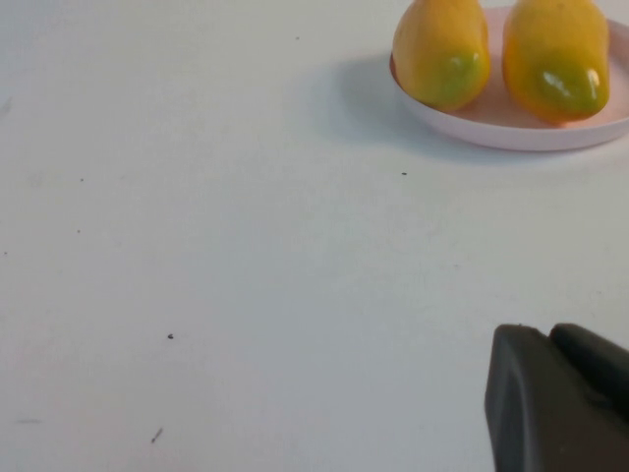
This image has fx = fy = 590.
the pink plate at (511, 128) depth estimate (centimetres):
35.5
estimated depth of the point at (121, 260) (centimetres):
32.5
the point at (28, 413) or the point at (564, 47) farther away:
point at (564, 47)
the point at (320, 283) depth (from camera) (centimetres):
30.1
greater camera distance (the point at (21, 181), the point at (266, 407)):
point at (21, 181)
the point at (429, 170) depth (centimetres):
36.5
